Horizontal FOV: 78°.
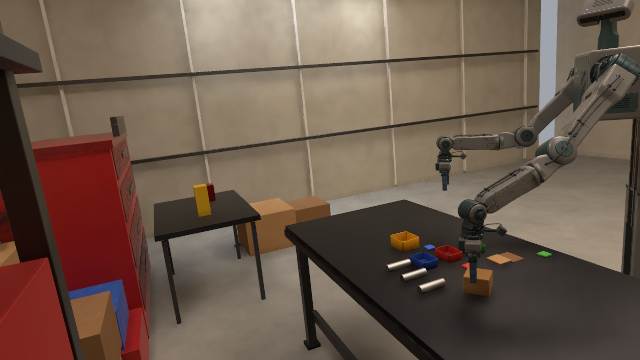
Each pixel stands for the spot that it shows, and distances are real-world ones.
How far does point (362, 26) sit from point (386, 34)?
1.168ft

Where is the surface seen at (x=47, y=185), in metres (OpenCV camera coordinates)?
(-1.528, 0.031, 2.203)

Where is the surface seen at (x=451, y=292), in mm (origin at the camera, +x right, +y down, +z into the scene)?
(442, 378, 1320)

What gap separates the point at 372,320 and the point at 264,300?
2.763 ft

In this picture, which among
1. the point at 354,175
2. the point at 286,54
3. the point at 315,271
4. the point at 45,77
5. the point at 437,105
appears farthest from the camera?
the point at 437,105

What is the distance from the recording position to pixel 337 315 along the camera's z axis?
8.556 feet

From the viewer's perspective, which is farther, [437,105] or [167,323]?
[437,105]

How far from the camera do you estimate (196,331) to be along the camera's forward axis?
258.5 centimetres

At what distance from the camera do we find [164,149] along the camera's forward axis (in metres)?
4.579

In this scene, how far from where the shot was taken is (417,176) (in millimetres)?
6041

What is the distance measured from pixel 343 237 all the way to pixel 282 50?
3.611 meters

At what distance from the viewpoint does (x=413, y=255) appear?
61.58 inches

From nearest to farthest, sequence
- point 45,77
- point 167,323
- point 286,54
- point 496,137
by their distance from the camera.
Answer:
point 496,137, point 167,323, point 45,77, point 286,54

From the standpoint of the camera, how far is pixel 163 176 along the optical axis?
4620 millimetres

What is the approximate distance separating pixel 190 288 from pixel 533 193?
413.7cm

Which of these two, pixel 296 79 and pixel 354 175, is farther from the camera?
pixel 354 175

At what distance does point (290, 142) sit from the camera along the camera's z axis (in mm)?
5163

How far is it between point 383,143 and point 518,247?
164.49 inches

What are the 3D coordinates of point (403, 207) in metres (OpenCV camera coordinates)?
(0.494, 0.163, 2.322)

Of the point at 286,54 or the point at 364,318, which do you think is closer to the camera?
the point at 364,318

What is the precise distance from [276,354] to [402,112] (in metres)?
4.280

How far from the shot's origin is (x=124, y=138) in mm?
3202

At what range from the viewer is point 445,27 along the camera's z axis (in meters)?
5.824
